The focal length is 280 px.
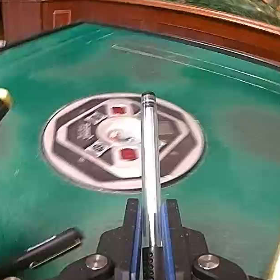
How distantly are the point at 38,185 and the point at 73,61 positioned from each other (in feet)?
1.061

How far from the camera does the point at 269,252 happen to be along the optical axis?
204 millimetres

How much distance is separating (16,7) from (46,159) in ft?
5.421

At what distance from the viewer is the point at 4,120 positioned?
13.28 inches

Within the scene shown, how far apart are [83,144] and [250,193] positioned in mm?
189

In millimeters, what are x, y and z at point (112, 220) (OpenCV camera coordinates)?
(-24, 69, 228)

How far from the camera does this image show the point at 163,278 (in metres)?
0.100

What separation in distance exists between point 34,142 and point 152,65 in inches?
11.51

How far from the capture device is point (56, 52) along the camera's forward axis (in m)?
0.551

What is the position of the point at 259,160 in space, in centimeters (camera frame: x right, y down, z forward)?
(13.9, 2.5, 30.4)

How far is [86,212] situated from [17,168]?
0.095 meters

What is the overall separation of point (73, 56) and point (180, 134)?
0.316 meters

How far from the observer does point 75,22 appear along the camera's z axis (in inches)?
29.88

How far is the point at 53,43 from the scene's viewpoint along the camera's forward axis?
0.601 metres

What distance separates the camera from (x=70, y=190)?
25.2 cm

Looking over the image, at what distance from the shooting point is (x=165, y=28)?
130.3 centimetres

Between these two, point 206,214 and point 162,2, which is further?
point 162,2

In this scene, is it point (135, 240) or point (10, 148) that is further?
point (10, 148)

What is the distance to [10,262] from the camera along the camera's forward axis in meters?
0.179

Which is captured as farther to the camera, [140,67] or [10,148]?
[140,67]

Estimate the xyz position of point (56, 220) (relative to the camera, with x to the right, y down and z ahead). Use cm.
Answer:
(-7.2, 6.8, 22.3)

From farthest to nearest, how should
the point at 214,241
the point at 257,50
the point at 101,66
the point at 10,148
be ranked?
the point at 257,50
the point at 101,66
the point at 10,148
the point at 214,241

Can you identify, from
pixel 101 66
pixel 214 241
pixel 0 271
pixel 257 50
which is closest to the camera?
pixel 0 271
